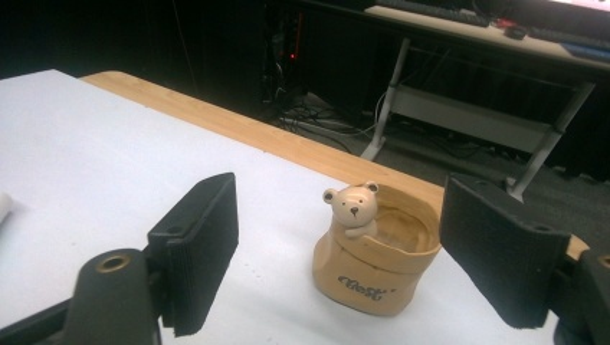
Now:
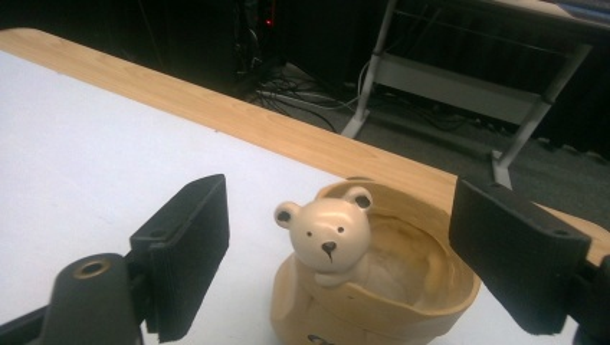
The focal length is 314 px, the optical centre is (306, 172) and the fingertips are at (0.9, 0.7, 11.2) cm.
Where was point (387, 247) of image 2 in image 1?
[391, 232]
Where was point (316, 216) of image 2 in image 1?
[347, 195]
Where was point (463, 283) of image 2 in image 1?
[436, 244]
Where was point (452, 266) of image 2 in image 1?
[431, 237]
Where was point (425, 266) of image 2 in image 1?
[415, 241]
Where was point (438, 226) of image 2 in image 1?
[423, 213]
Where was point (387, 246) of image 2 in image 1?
[391, 230]
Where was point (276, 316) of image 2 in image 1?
[318, 267]
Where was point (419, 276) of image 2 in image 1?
[412, 247]
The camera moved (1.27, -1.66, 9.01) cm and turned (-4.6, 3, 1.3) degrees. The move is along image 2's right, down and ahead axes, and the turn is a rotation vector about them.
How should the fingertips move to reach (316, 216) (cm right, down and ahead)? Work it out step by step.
Match in image 1: (347, 195)
Lens distortion: small
Without the rotation = (347, 195) rotated by (4.6, -3, -1.3) degrees = (331, 169)
Parallax in y = 169 − 216 = -47 px
Pixels from centre = 169 − 172 = -3 px
Depth = (focal length × move down − pixels from centre × move ahead) / parallax = (314 × (-1.66) − (-3) × 9.01) / (-47) = (-521.24 − (-27.03)) / (-47) = -494.21 / (-47) = 10.5 cm
Right of the camera = (x − centre x) × depth / focal length = (316 − 306) × 10.5 / 314 = 0.3 cm
Down from the camera = (y − centre y) × depth / focal length = (216 − 172) × 10.5 / 314 = 1.5 cm
Offset = (right, down, depth) − fingertips = (0.3, 1.5, 10.5) − (0.9, 0.7, 11.2) = (-0.6, 0.8, -0.7) cm
Between the fingers? yes
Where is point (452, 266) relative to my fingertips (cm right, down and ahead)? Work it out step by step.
Match in image 1: (431, 237)
Lens distortion: small
Without the rotation = (431, 237) rotated by (4.6, -3, -1.3) degrees = (412, 208)
Parallax in y = 208 − 266 = -58 px
Pixels from centre = 208 − 172 = 36 px
Depth = (focal length × move down − pixels from centre × move ahead) / parallax = (314 × (-1.66) − 36 × 9.01) / (-58) = (-521.24 − 324.36) / (-58) = -845.6 / (-58) = 14.6 cm
Right of the camera = (x − centre x) × depth / focal length = (452 − 306) × 14.6 / 314 = 6.8 cm
Down from the camera = (y − centre y) × depth / focal length = (266 − 172) × 14.6 / 314 = 4.4 cm
Offset = (right, down, depth) − fingertips = (6.8, 4.4, 14.6) − (0.9, 0.7, 11.2) = (5.9, 3.7, 3.4) cm
Between the fingers? no
